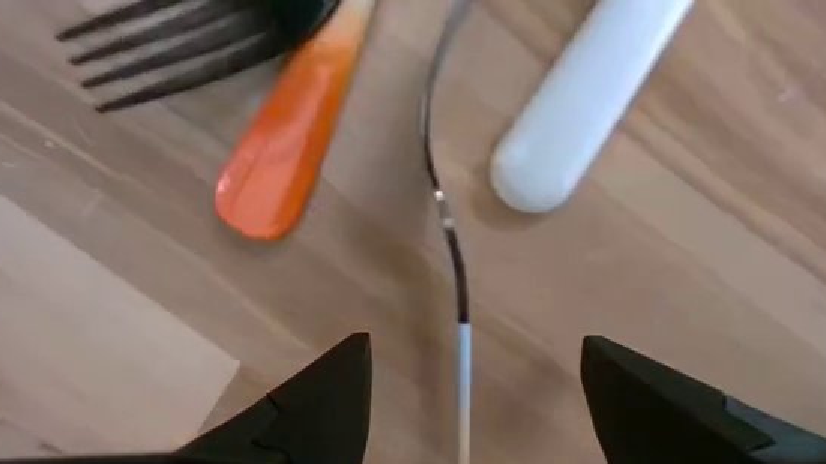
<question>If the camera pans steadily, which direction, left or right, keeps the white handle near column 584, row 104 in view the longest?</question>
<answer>Right.</answer>
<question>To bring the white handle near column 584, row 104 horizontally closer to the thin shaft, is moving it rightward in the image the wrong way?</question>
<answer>Yes.</answer>
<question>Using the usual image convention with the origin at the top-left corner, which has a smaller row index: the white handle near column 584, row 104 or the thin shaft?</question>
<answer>The white handle.</answer>
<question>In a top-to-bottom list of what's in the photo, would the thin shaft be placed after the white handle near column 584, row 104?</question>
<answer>Yes.</answer>
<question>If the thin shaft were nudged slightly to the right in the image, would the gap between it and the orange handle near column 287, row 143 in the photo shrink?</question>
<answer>No.</answer>
